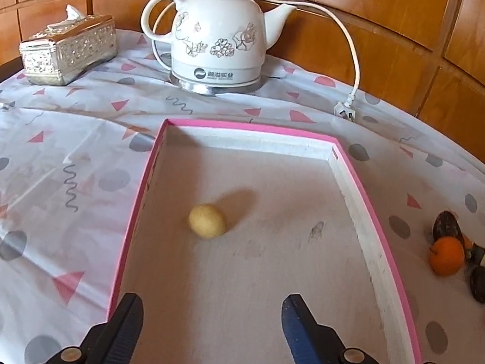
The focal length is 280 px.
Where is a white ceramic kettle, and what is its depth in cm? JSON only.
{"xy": [219, 38], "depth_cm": 32.3}
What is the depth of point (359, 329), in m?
0.171
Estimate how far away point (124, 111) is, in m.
0.341
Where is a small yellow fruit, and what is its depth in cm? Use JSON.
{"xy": [207, 221], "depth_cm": 19.9}
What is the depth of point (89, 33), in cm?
39.6
